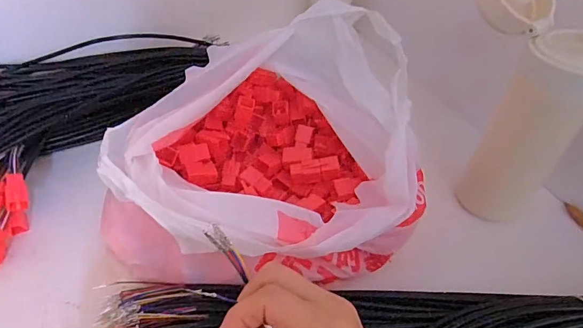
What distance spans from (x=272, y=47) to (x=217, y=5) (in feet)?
0.929

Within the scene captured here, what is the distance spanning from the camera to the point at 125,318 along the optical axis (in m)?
0.300

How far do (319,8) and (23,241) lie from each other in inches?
14.81

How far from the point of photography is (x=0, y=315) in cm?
32.8

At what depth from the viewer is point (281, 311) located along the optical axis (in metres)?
0.215

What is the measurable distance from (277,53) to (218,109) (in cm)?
9.5

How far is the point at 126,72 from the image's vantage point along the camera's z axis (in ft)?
1.526

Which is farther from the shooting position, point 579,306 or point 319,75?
point 319,75

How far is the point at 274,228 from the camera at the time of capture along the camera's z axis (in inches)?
12.23

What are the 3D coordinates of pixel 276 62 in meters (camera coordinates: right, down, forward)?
(-0.018, -0.112, 0.454)

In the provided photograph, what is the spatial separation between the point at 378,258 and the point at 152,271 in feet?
0.625

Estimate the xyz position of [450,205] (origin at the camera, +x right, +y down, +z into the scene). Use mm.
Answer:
(166, 43, 438)

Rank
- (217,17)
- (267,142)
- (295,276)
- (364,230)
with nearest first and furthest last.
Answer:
(295,276) → (364,230) → (267,142) → (217,17)

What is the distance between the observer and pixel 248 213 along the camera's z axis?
0.997ft

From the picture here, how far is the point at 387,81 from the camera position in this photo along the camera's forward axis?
44.1cm

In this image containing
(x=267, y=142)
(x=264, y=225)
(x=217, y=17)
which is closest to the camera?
(x=264, y=225)

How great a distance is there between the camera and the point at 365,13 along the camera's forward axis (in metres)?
0.453

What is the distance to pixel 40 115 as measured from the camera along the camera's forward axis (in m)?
0.408

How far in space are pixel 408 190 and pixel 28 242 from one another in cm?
35.5

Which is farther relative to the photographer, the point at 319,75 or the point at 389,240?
the point at 319,75

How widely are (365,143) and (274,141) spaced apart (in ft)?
0.309

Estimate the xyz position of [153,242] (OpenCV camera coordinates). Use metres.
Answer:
(-0.110, 0.062, 0.318)

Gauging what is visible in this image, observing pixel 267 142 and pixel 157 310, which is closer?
pixel 157 310
